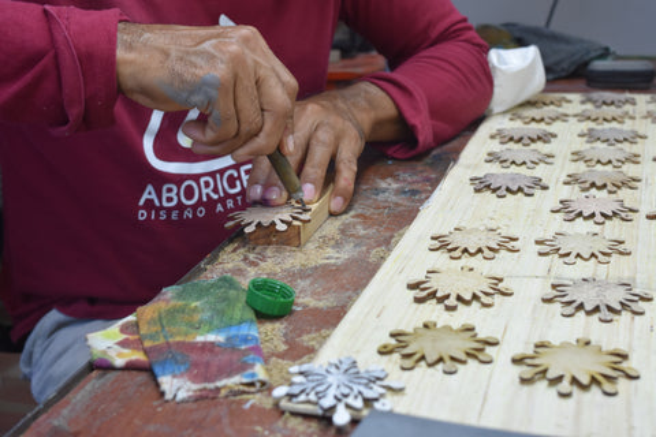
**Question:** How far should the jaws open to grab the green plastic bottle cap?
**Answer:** 1.3 in

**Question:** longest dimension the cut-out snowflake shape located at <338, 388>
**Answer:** 3.1 in

